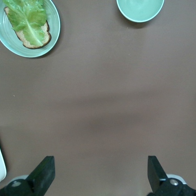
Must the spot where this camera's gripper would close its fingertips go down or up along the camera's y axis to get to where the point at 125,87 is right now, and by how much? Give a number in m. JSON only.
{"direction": "up", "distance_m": 0.101}

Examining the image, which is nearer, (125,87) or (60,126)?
(125,87)

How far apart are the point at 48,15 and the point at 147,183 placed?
2.303ft

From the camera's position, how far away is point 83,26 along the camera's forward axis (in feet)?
1.659

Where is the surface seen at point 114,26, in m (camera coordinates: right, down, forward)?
(0.053, -0.226, 0.499)

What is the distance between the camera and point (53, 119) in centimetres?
58.2

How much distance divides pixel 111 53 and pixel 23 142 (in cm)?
45.8

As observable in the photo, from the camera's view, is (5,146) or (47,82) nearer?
(47,82)

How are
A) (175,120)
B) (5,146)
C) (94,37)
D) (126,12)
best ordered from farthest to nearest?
(5,146), (175,120), (94,37), (126,12)

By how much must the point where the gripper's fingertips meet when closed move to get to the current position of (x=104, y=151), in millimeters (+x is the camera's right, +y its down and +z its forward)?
(19, 139, 432)

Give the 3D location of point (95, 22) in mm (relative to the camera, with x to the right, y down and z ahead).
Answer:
(-8, -237, 501)

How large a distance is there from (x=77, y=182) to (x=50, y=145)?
0.187 metres

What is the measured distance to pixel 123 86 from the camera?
0.536 m

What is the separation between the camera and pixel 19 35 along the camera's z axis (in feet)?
1.663

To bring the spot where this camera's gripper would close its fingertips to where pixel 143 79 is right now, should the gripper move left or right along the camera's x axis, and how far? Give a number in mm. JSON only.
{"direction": "right", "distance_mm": 151}

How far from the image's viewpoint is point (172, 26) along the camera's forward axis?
0.485 meters

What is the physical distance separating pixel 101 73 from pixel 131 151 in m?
0.312

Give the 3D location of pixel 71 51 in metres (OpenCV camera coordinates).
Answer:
(-0.085, -0.151, 0.525)

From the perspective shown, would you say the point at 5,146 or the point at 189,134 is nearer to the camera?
the point at 189,134

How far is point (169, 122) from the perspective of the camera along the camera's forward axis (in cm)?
55.3

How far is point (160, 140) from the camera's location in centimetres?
57.1

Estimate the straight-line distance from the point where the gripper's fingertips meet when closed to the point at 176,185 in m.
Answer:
0.083

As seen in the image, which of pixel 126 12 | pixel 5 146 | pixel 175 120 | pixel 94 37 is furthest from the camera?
pixel 5 146

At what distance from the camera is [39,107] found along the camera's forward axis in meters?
0.576

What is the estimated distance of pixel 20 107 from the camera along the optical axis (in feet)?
1.906

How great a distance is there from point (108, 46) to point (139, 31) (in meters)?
0.108

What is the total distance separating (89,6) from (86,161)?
1.769 ft
